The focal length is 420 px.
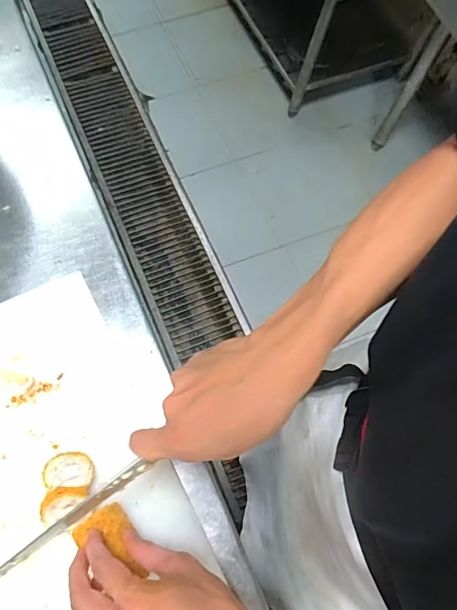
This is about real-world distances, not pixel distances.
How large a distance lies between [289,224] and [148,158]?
65.8 cm

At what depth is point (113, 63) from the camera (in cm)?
202.8

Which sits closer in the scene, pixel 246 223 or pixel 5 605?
pixel 5 605

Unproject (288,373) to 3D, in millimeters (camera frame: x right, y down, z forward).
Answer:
(40, 49, 296)

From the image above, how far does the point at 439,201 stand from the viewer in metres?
0.318

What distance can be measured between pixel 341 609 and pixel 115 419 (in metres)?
0.293

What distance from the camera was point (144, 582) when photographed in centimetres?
28.4

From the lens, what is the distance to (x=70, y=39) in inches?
82.66

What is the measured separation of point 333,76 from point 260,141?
419 millimetres

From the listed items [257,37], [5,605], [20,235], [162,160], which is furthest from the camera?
[257,37]

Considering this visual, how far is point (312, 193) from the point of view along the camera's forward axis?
5.932 feet

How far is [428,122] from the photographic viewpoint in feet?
6.349

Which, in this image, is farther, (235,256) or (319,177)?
(319,177)

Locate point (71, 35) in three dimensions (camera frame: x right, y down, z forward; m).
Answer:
(-0.789, -1.325, 2.108)

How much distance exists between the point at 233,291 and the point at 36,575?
122.1 cm

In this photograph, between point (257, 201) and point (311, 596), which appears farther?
point (257, 201)

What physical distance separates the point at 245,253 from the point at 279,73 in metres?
0.986

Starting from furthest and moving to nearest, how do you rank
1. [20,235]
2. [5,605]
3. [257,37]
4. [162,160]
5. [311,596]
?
[257,37]
[162,160]
[20,235]
[311,596]
[5,605]

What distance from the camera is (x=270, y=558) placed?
55.8cm

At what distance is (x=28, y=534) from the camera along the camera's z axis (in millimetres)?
374

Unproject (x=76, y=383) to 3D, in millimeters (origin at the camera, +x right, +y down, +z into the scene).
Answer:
(-172, 90, 449)

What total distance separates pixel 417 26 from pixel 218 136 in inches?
36.68

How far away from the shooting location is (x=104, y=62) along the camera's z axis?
80.71 inches
